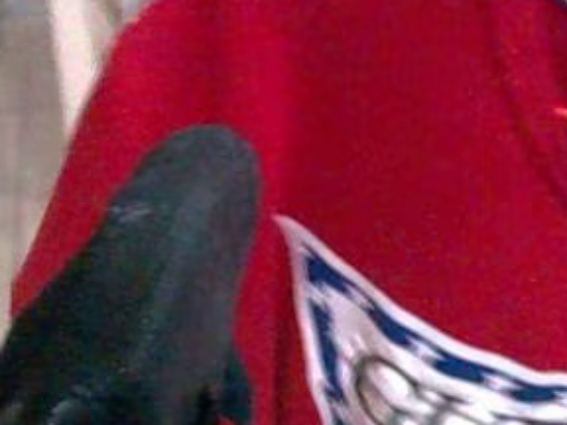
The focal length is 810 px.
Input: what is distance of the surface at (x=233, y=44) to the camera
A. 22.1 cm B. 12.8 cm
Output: A
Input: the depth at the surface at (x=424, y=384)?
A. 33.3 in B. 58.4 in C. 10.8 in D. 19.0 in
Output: C
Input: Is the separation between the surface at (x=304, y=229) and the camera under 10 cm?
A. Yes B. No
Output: B
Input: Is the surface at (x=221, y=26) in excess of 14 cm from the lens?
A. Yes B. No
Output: A
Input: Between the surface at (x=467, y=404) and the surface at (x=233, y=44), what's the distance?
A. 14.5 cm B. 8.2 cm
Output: A
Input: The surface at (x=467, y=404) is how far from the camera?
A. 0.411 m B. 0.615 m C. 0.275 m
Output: C
